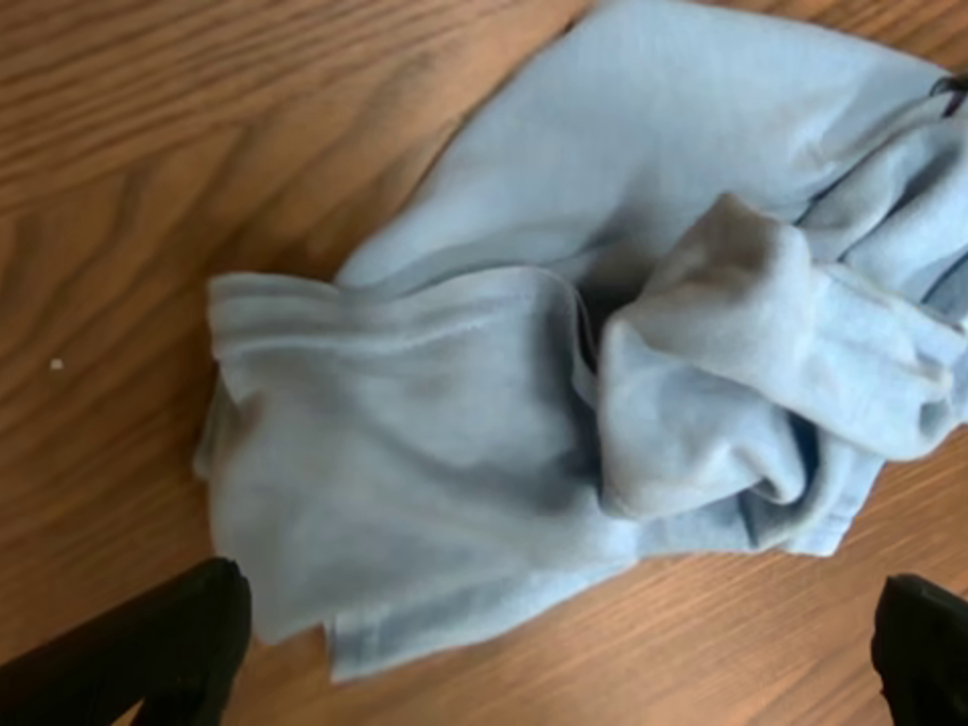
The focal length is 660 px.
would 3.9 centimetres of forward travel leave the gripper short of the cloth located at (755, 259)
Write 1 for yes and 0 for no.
1

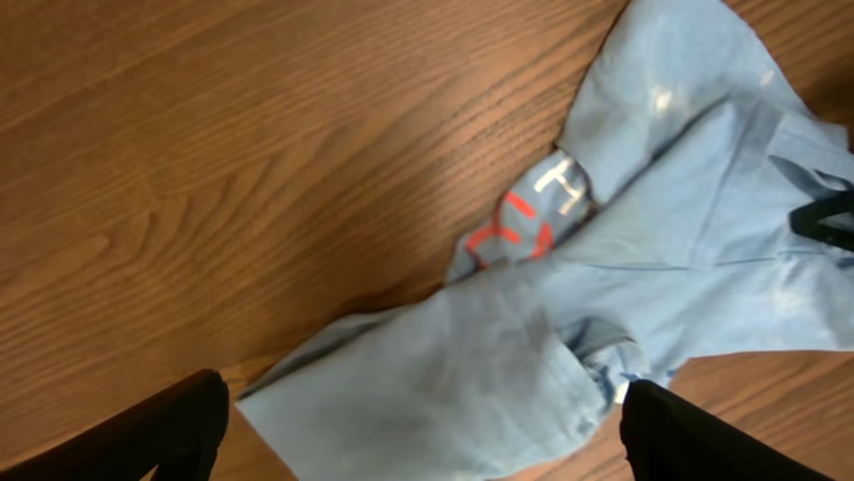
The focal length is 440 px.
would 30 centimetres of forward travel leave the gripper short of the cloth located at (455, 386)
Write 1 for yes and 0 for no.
0

